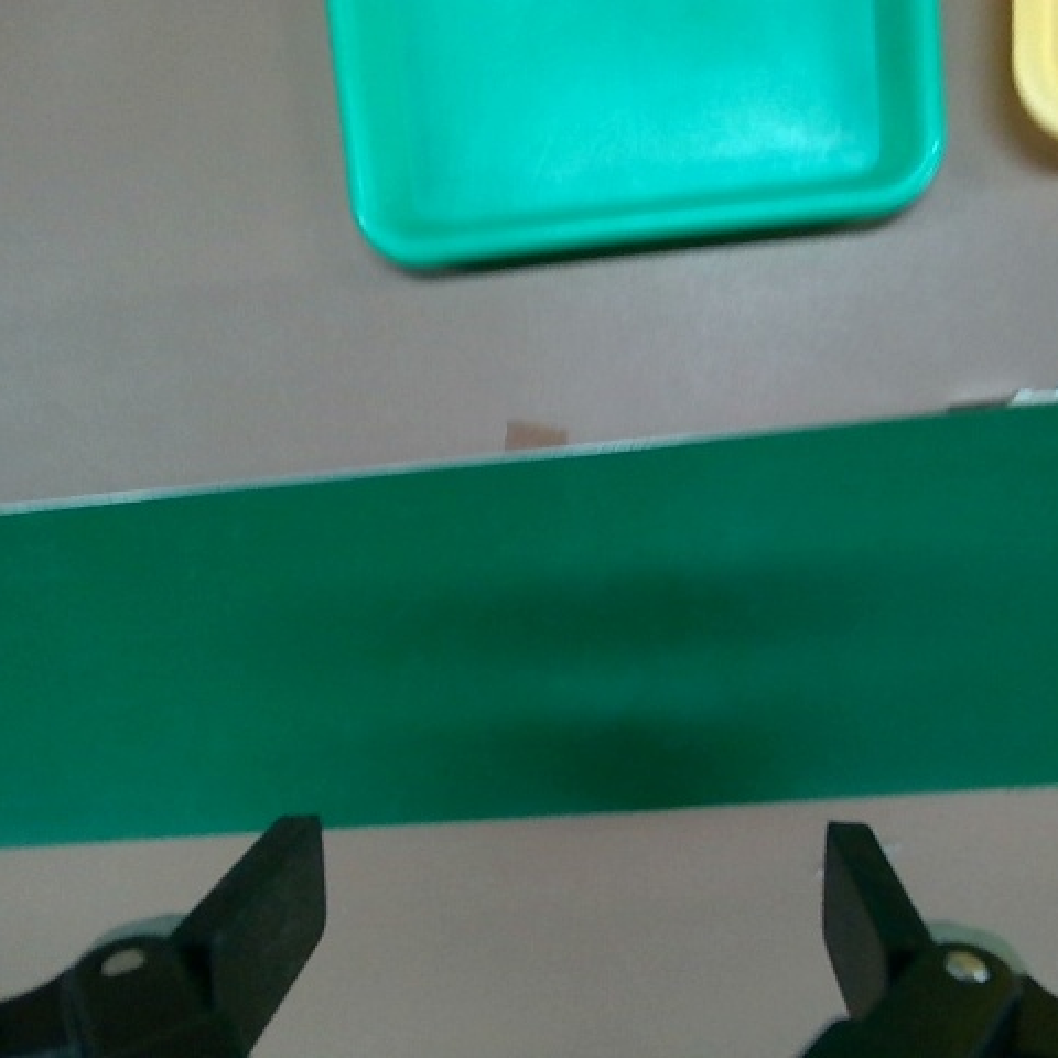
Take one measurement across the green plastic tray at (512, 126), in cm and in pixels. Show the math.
Real size: about 25.3 cm
Edges: (344, 134), (942, 134)
Size in the image = 942 - 344 = 598 px
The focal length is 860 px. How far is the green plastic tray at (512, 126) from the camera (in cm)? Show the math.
Distance = focal length * real size / size in the image = 860 * 25.3 / 598 = 36.4 cm
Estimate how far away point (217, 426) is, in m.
0.415
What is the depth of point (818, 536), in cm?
32.7
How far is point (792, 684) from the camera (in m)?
0.335
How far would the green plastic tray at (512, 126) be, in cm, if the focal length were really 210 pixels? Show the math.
Distance = focal length * real size / size in the image = 210 * 25.3 / 598 = 8.9 cm
